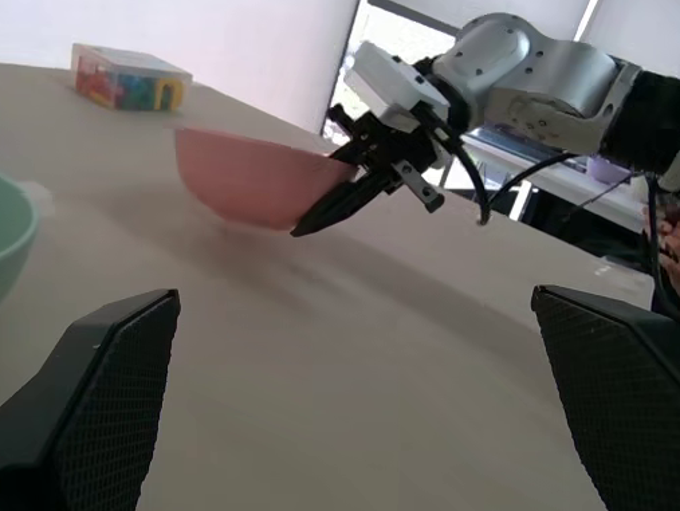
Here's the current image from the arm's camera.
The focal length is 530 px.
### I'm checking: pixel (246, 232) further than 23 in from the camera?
no

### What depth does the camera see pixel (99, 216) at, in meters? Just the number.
0.363

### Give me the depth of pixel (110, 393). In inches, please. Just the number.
2.7

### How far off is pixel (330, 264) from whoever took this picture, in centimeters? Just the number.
39.6

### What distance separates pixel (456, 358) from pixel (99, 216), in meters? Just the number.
0.258

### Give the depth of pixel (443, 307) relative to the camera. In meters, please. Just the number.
0.382

